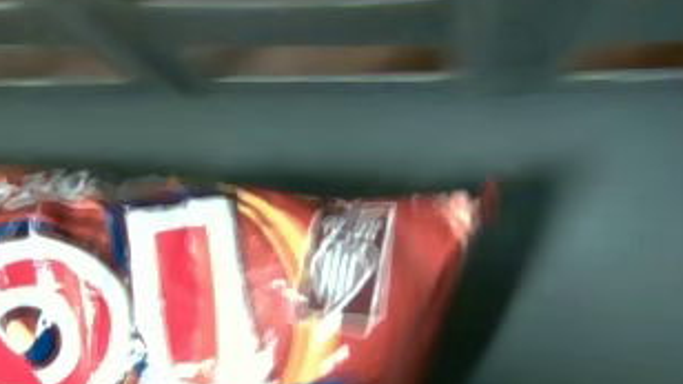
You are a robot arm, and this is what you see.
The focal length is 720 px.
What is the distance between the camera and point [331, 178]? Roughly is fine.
94 mm
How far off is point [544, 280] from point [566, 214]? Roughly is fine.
9 mm
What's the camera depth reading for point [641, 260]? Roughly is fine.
92 mm
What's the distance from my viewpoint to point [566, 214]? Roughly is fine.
91 mm
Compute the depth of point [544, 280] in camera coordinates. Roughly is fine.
92 mm
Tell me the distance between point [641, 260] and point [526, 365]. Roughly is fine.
19 mm
